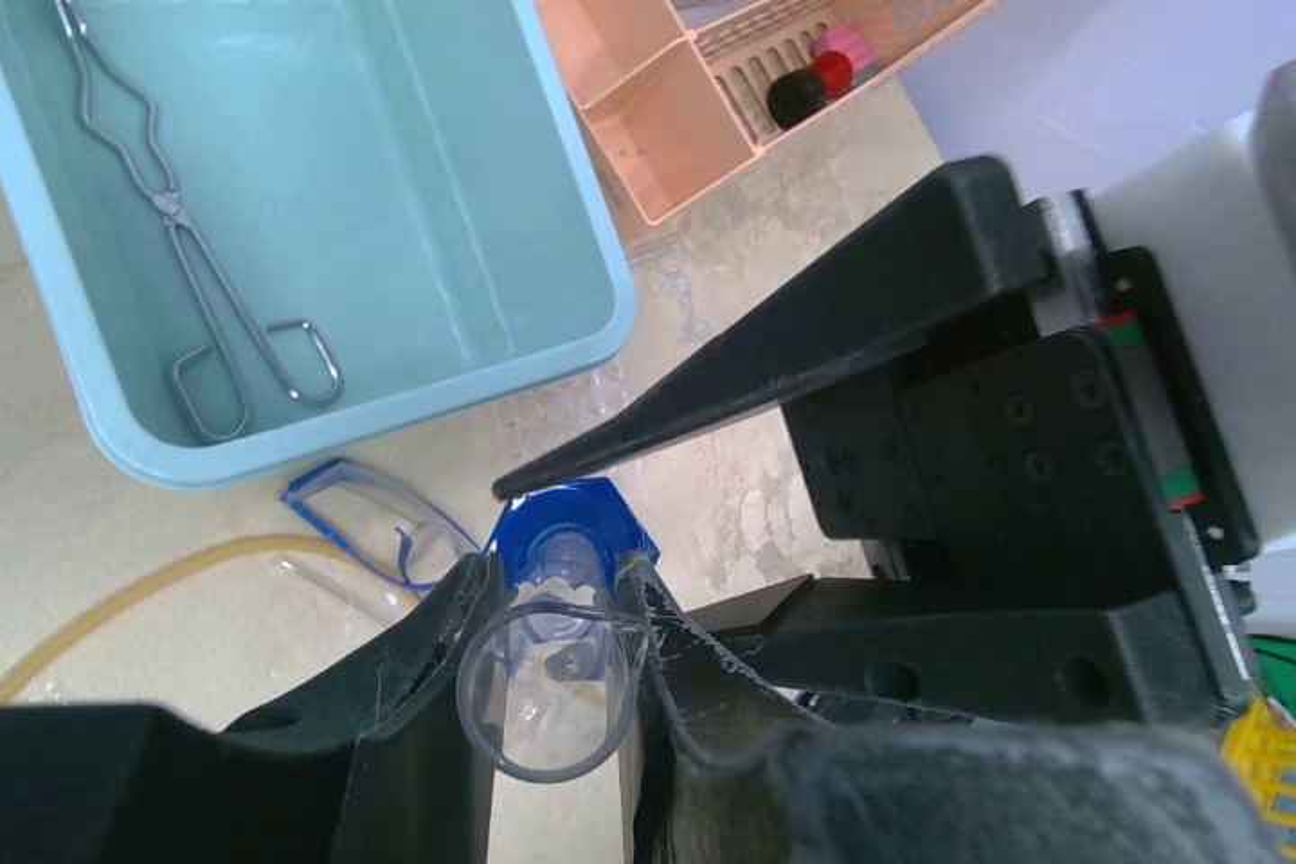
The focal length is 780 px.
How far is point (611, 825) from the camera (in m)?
0.46
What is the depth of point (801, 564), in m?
0.56
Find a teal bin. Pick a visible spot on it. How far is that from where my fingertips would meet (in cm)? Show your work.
Where the fingertips would meet: pixel (561, 570), depth ≈ 14.8 cm
Teal bin: pixel (375, 148), depth ≈ 44.6 cm
Forward = object depth - fingertip depth = 44.6 - 14.8 = 29.8 cm
Right of the fingertips ≈ -12.4 cm
Down from the fingertips ≈ -19.3 cm
Distance = sqrt(forward^2 + right^2 + down^2) = sqrt(29.8^2 + (-12.4)^2 + (-19.3)^2) = 37.6 cm
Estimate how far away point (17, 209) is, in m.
0.24
